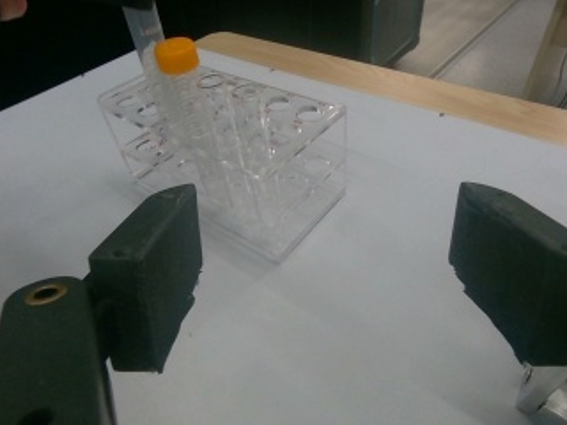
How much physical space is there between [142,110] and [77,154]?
0.426 feet

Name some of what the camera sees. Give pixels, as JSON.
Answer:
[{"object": "clear rack", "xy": [263, 160]}]

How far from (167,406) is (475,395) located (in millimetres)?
148

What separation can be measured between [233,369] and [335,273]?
0.081m

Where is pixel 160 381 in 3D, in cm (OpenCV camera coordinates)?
(-6.3, 8.6, 19.9)

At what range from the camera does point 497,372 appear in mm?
184

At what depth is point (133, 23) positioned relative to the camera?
200mm

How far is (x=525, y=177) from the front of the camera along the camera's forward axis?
279 mm

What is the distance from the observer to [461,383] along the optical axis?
18.3 cm

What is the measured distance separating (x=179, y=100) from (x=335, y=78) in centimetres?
29.1

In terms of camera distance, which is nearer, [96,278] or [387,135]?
[96,278]

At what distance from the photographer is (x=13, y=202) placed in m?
0.313

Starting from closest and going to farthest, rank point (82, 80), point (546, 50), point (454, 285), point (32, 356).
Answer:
point (32, 356) → point (454, 285) → point (82, 80) → point (546, 50)

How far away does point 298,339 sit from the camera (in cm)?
20.8

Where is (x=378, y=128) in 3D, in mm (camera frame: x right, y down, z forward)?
(85, -76, 342)

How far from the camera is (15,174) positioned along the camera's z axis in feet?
1.118

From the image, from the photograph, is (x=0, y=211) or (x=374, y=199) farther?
(x=0, y=211)

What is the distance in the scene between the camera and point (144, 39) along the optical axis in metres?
0.206
